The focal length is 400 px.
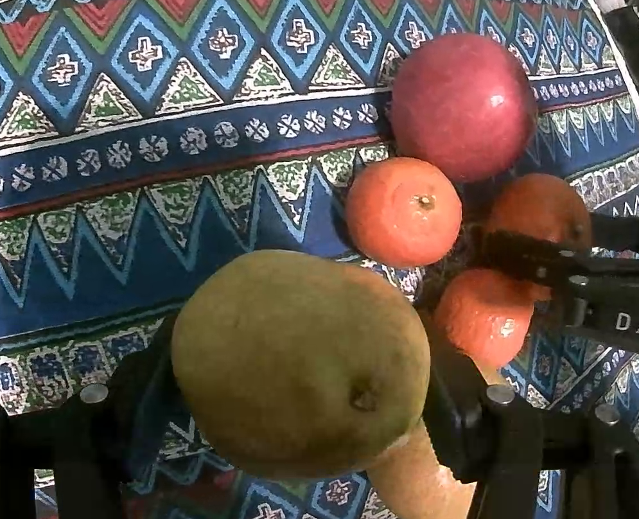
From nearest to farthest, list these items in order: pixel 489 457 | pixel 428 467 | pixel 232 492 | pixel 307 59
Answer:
1. pixel 489 457
2. pixel 428 467
3. pixel 232 492
4. pixel 307 59

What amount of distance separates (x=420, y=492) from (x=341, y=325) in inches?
3.35

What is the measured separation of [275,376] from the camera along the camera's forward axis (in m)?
0.076

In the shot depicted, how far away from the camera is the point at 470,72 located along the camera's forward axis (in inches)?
5.37

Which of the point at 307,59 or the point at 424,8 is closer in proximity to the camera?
the point at 307,59

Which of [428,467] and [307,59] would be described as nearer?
[428,467]

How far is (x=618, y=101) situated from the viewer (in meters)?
0.249

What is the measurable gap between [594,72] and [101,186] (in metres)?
0.368

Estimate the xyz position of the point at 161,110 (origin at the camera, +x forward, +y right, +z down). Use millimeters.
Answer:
(142, -64, -60)

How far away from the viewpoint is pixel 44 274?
0.123 meters

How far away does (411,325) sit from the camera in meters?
0.087

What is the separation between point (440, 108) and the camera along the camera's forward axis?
5.70 inches

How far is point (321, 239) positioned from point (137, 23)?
124mm

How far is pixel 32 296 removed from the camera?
4.72 inches

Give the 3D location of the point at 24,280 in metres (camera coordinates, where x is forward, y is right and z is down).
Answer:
(0.119, -0.111, 0.011)

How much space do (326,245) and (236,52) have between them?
93 millimetres

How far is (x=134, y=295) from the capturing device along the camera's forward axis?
0.138 meters

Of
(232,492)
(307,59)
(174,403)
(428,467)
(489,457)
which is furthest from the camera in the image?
(307,59)

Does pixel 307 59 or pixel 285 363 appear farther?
pixel 307 59

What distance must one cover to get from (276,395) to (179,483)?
0.325 ft

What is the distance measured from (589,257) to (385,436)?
107 mm

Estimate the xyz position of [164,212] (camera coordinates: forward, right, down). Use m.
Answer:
(0.145, -0.060, -0.018)

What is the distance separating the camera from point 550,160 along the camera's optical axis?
0.227 metres
